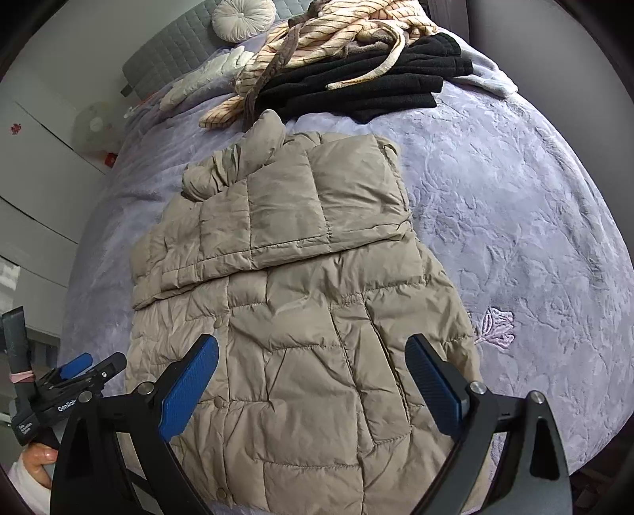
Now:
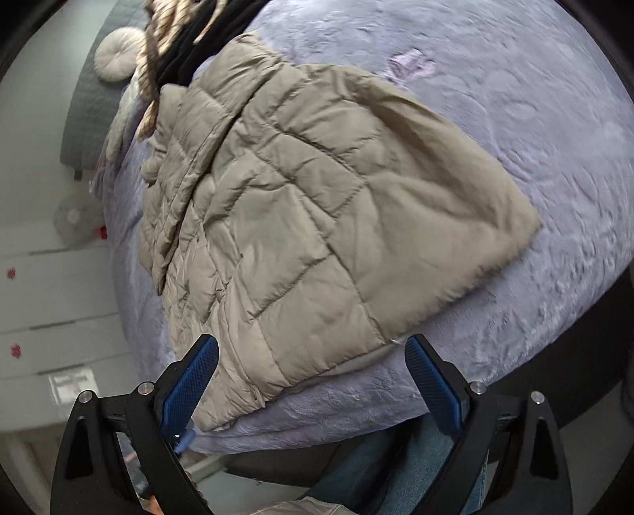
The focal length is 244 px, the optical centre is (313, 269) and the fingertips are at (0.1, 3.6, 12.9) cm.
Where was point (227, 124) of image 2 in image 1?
[320, 253]
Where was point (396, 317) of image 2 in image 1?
out of view
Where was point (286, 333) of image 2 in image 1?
[294, 494]
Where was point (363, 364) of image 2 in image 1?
out of view
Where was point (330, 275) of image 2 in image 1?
[351, 480]
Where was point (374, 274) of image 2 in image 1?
[381, 494]
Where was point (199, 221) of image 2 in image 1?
[226, 310]
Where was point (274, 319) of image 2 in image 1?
[285, 477]
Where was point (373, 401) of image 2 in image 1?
out of view
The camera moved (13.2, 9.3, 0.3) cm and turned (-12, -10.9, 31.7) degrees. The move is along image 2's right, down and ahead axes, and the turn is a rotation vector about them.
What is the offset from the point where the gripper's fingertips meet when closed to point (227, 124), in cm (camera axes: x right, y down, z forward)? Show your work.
Match in image 1: (320, 253)
Lens distortion: too large to triangulate
Depth by eye ≈ 24.2 cm
Right of the camera ≈ -10.4 cm
Down from the camera ≈ -17.5 cm
Offset = (right, down, depth) - fingertips = (-10.4, -17.5, 24.2) - (0.1, 3.6, 12.9) = (-10.5, -21.1, 11.3) cm
If I closed now, would that point be between the fingertips? no
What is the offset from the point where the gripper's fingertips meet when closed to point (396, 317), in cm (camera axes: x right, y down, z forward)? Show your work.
Match in image 1: out of view, so can't triangulate
Depth by eye ≈ 12.8 cm
Right of the camera ≈ 4.6 cm
Down from the camera ≈ 2.6 cm
Offset = (right, down, depth) - fingertips = (4.6, 2.6, 12.8) - (0.1, 3.6, 12.9) = (4.5, -1.0, -0.1) cm
If I closed now, would that point be between the fingertips? maybe
